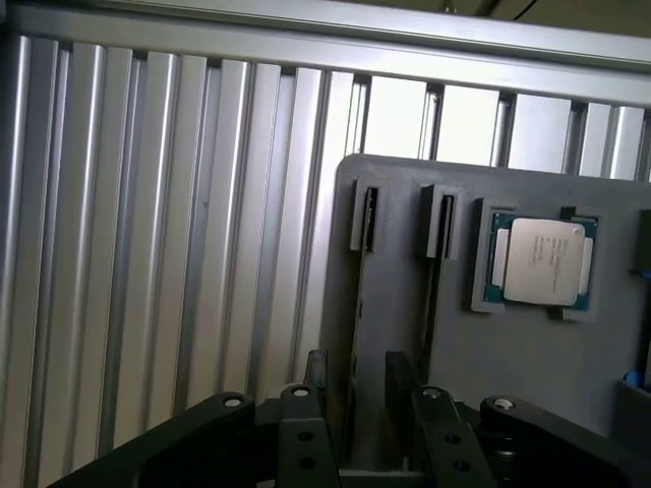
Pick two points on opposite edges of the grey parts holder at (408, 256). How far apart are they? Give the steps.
True size: about 17.0 cm
Edges: (325, 307), (640, 337)
Size in pixels = sqrt((640 - 325)^2 + (337 - 307)^2) = 316 px
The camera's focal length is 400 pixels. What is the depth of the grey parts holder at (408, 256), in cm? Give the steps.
Depth = focal length * true size / size in pixels = 400 * 17.0 / 316 = 21.5 cm
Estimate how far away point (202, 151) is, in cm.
22.0
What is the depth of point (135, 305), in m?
0.220
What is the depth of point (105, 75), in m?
0.216
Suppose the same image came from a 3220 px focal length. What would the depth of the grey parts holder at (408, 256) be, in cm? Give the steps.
Depth = focal length * true size / size in pixels = 3220 * 17.0 / 316 = 173.2 cm
